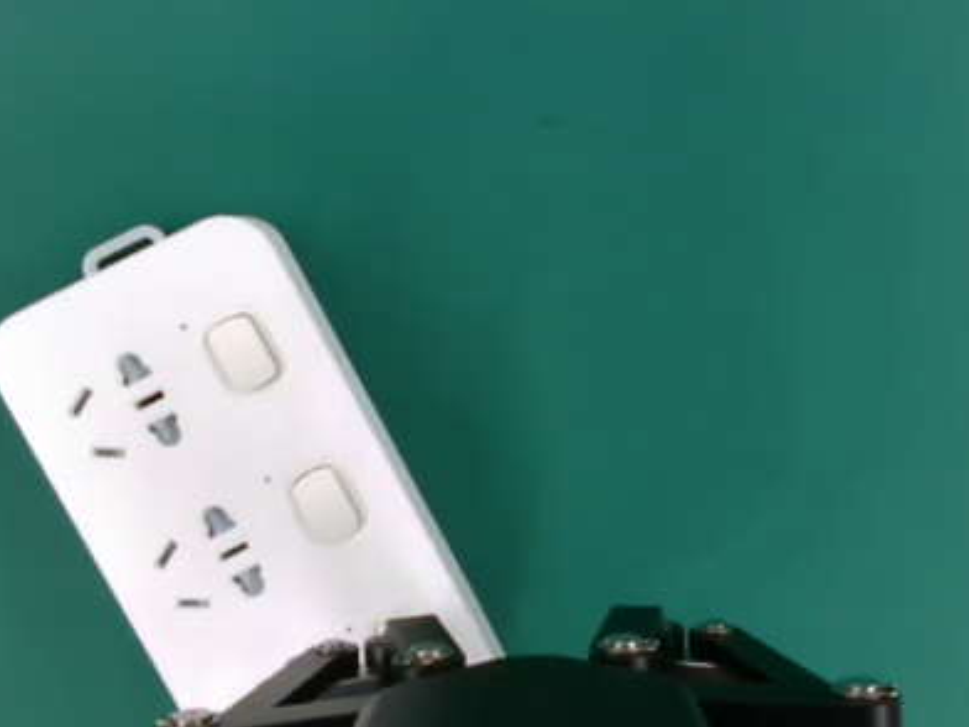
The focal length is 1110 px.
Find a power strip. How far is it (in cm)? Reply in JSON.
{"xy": [186, 399], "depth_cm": 27.0}
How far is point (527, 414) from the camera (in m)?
0.304
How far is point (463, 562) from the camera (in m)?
0.306
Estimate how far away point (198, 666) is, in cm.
27.5
